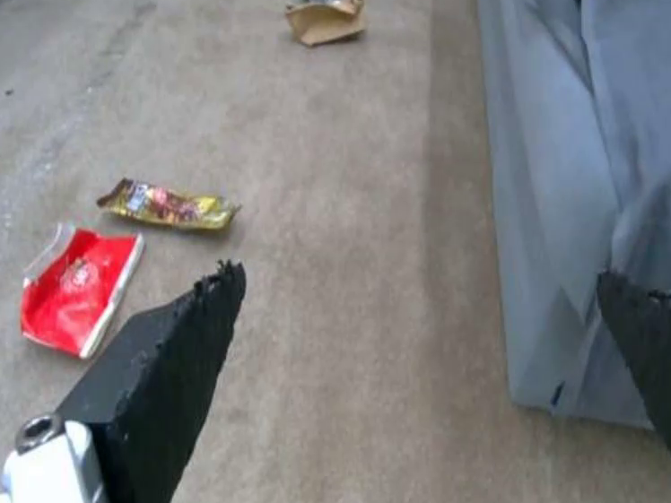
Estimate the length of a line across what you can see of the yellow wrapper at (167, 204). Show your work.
Real span: about 4.9 cm
Opposite edges: (164, 224), (171, 190)
Span in the image = sqrt((171 - 164)^2 + (224 - 190)^2) = 35 px
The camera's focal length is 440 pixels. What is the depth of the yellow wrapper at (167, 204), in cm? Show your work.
Depth = focal length * real span / span in the image = 440 * 4.9 / 35 = 61.6 cm
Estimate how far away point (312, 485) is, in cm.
46.3
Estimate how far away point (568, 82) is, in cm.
37.8
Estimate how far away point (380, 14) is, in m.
1.071
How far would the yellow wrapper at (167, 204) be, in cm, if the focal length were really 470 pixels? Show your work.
Depth = focal length * real span / span in the image = 470 * 4.9 / 35 = 65.8 cm
